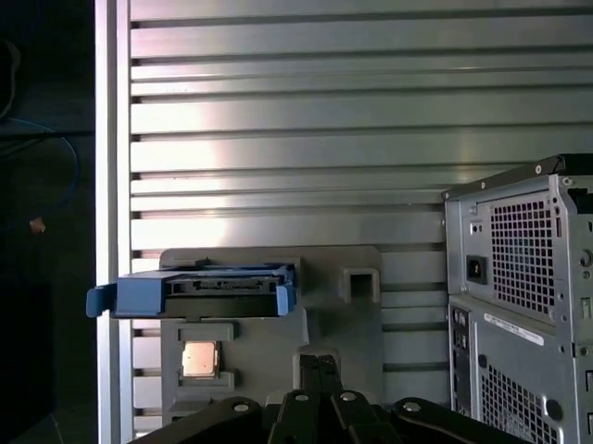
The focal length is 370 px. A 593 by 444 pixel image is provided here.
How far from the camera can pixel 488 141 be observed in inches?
14.41

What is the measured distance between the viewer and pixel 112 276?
0.368 metres

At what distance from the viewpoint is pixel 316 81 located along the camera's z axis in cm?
36.9

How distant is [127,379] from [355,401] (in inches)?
12.99

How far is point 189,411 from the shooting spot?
0.332 meters

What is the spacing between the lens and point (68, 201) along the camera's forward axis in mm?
1168

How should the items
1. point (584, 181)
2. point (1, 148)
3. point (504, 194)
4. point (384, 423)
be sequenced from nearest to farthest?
point (384, 423)
point (584, 181)
point (504, 194)
point (1, 148)

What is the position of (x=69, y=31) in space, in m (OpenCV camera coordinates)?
(-0.753, -0.643, 1.197)

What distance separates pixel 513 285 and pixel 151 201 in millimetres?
332

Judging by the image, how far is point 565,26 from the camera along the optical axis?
1.208ft

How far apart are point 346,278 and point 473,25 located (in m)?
0.289

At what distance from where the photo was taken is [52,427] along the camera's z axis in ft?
3.764

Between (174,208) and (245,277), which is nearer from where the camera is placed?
(245,277)

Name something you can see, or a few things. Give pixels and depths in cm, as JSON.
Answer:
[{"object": "chip", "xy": [196, 359], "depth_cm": 34.7}, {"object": "disk", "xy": [199, 289], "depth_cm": 21.3}]

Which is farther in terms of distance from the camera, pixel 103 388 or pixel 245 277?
pixel 103 388

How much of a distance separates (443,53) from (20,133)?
1339 mm

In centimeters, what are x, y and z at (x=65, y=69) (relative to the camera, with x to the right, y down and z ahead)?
(-76.1, -51.4, 119.1)

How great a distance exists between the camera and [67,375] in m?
1.150
